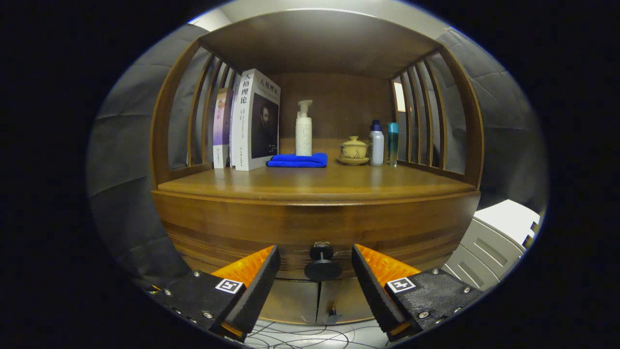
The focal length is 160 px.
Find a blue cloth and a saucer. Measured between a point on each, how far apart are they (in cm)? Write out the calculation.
Blue cloth: at (285, 160), depth: about 36.1 cm
Saucer: at (354, 161), depth: about 38.0 cm
Difference in the image plane: about 16.6 cm
Depth difference = 38.0 - 36.1 = 1.9 cm
Total distance = sqrt(difference in the image plane^2 + depth difference^2) = sqrt(16.6^2 + 1.9^2) = 16.7 cm
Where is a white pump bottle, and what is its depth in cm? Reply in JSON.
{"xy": [304, 121], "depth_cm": 37.5}
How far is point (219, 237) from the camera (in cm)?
16.5
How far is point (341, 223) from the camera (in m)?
0.163
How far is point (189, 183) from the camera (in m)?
0.191
